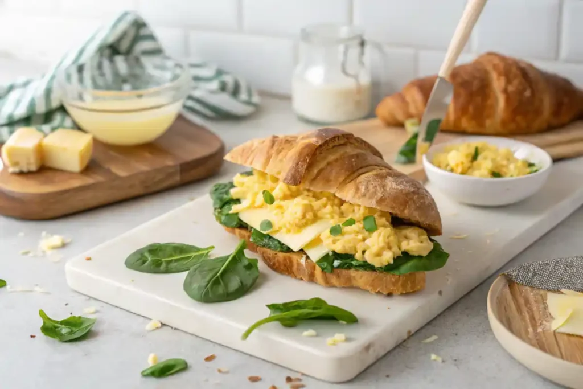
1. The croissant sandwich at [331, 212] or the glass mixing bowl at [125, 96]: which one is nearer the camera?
The croissant sandwich
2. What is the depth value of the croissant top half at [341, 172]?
About 826 millimeters
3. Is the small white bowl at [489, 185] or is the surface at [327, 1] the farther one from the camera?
The surface at [327, 1]
